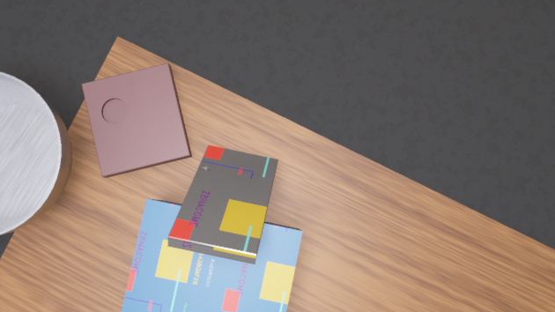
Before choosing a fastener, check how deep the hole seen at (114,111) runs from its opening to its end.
around 0.3cm
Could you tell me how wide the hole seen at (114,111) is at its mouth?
around 1.8cm
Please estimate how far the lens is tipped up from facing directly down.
around 7°
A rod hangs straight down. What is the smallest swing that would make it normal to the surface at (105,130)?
around 0°
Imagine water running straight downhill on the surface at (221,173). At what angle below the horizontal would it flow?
around 48°
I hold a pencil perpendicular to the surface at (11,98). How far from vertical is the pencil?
around 66°
